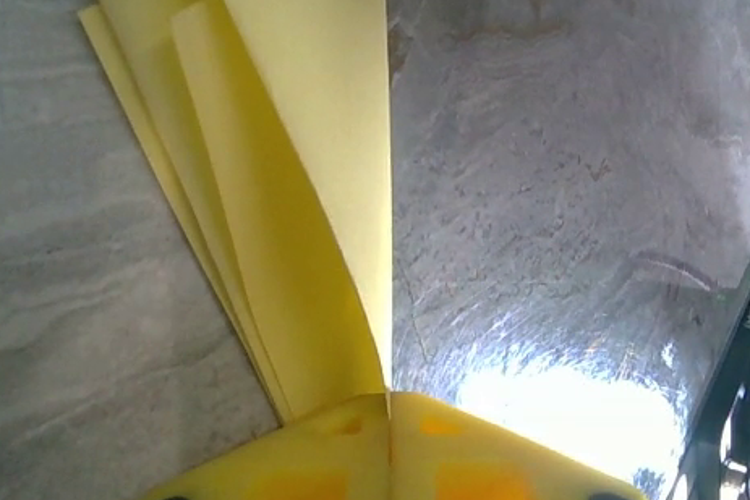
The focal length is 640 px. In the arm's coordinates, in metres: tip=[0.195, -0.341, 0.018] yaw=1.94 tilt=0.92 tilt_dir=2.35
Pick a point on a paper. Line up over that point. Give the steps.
Paper: pixel (285, 47)
Spot straight below the gripper: (352, 417)
Error right in the image ≈ -0.015 m
Error up in the image ≈ 0.054 m
Image right, in the arm's axes = (cos(yaw), sin(yaw)) = (cos(1.94), sin(1.94)) = (-0.361, 0.933)
Image up, in the arm's axes = (-sin(yaw), cos(yaw)) = (-0.933, -0.361)
Move = error right × image right + error up × image up = -0.015 × (-0.361, 0.933) + 0.054 × (-0.933, -0.361) = (-0.045, -0.033) m
Target = tip + move = (0.195, -0.341) + (-0.045, -0.033) = (0.150, -0.374) m
Distance to move = √((-0.045)² + (-0.033)²) = 0.056 m
Already lined up (within 0.02 m)? 0.056 ≥ 0.02, so no
